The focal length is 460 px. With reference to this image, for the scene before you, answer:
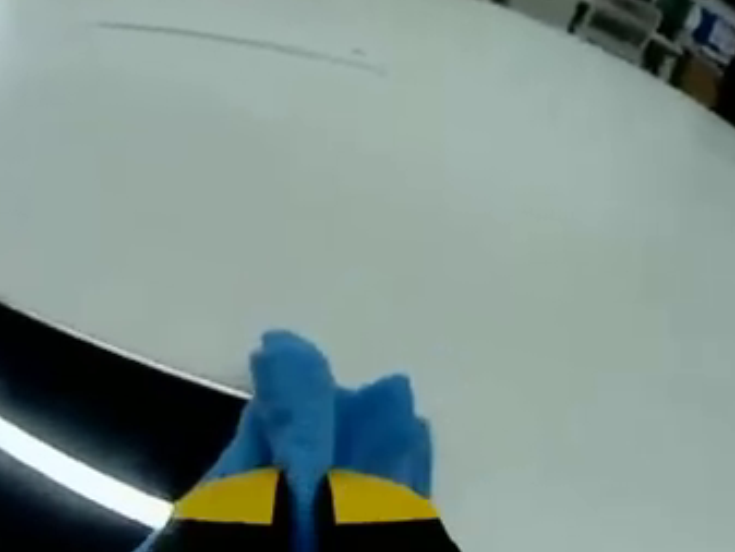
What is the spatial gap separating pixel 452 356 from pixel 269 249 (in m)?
0.10

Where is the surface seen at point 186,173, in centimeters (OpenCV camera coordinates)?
(-10.3, -6.0, 24.8)

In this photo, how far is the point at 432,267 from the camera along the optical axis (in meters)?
0.24

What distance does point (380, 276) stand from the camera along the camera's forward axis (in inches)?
9.03

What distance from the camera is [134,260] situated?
0.648 ft

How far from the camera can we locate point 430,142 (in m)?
0.33

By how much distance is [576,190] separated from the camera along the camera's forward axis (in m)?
0.35

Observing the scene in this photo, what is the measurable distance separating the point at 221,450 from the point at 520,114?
0.41 meters

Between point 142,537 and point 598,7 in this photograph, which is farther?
point 598,7

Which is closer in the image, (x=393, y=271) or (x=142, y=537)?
(x=142, y=537)

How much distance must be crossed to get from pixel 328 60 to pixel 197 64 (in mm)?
125

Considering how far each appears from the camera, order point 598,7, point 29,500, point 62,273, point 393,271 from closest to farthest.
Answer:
point 29,500 < point 62,273 < point 393,271 < point 598,7

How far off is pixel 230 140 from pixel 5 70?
0.27 meters

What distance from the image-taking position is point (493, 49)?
22.59 inches

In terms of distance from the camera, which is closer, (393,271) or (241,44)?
(393,271)

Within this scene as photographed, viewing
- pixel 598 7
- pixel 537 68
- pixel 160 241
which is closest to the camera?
pixel 160 241

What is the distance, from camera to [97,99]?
28.6cm

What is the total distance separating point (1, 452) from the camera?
0.12 meters

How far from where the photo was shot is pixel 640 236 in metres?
0.33

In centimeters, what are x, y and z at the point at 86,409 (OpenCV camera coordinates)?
(-10.0, 5.0, 14.0)

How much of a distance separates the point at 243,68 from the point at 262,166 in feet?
0.49

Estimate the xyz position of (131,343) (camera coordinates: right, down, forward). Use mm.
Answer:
(-95, 28, 169)
